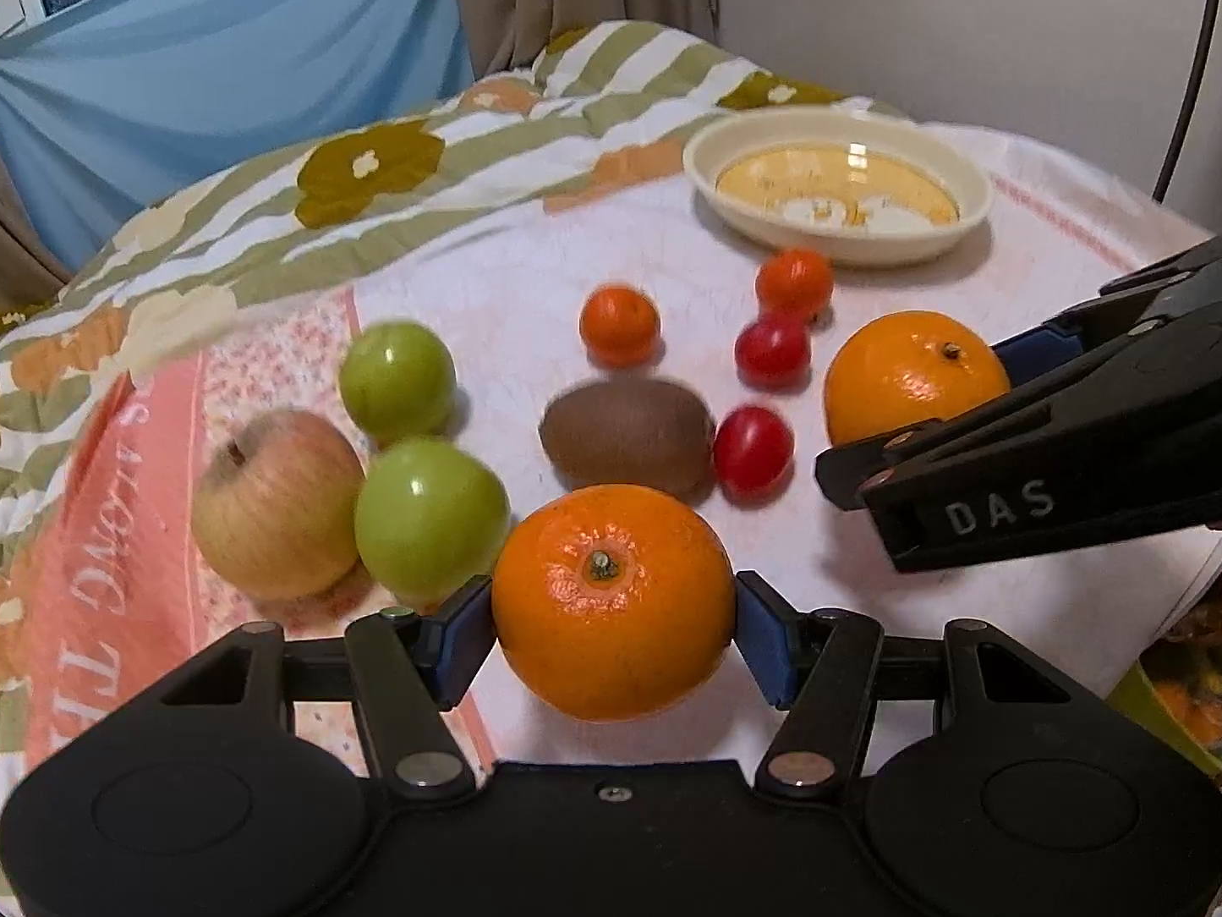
If the photo is revealed on screen with an upward wipe, which of the kiwi or the orange @ (615,591) shows up first?
the orange
Would the kiwi need a longer hook than the orange @ (615,591) to pull it in to the camera?
yes
Of the statements the kiwi is nearer or the orange @ (615,591) is nearer, regarding closeness to the lens, which one holds?
the orange is nearer
